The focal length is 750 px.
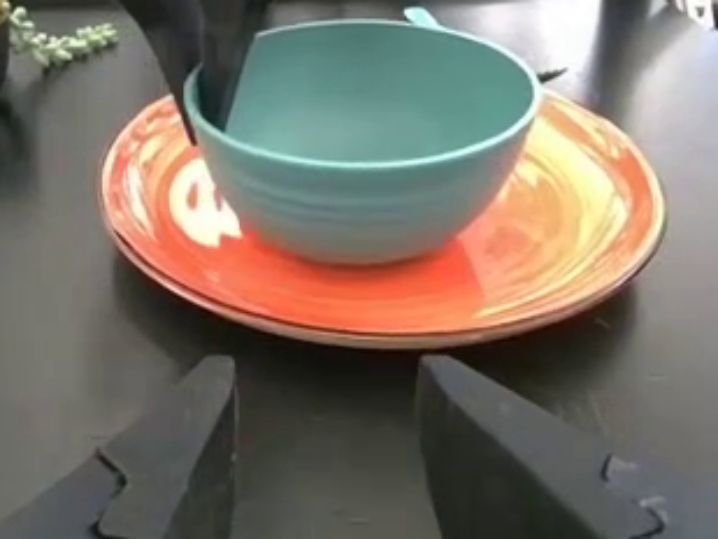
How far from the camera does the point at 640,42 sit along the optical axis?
1.947ft

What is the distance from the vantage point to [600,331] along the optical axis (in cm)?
32.0

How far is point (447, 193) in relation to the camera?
0.930 feet

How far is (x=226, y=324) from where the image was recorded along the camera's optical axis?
0.311 metres

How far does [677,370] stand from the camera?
30.4cm

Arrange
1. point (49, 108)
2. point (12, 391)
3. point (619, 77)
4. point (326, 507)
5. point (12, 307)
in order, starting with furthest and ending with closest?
point (619, 77) → point (49, 108) → point (12, 307) → point (12, 391) → point (326, 507)

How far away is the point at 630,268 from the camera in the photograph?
0.307 metres

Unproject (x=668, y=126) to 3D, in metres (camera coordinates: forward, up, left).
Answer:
(0.477, 0.086, -0.183)

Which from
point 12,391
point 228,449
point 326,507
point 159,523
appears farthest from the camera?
point 12,391

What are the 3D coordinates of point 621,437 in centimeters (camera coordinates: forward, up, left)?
(27.4, -5.9, -9.0)

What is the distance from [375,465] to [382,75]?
19.5 cm

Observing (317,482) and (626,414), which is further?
(626,414)

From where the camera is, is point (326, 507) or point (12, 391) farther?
point (12, 391)

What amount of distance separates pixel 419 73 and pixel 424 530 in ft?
0.707

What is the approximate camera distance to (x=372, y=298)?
306 mm

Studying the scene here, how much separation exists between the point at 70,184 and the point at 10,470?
0.639ft

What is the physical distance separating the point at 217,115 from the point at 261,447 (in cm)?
14.6

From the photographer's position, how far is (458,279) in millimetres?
322

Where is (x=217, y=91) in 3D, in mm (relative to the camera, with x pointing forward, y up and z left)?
(319, 77, 62)

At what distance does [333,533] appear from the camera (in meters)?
0.235

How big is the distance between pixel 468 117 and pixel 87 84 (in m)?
0.289

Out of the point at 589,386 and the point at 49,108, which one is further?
the point at 49,108

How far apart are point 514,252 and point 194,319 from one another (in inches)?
5.64
